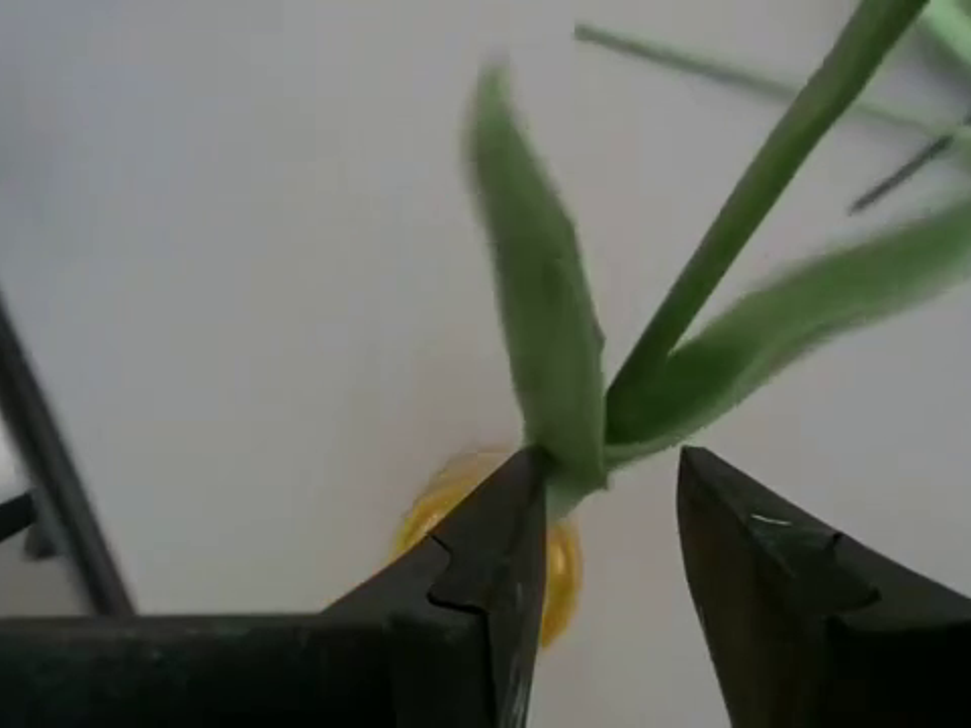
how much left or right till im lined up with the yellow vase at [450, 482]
Probably 2.2 in left.
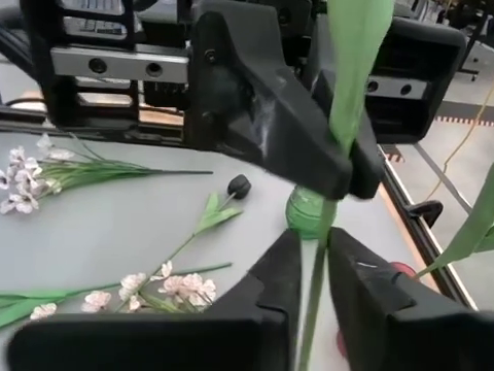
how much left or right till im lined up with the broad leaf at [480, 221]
Probably 5.2 in right.
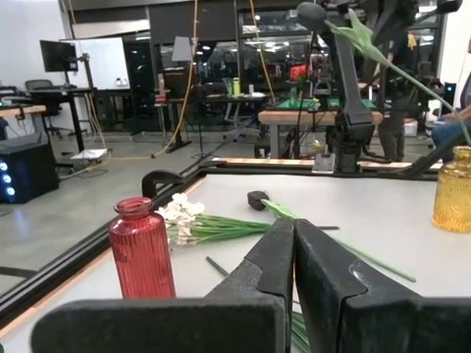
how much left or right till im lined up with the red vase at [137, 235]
Probably 4.9 in left.
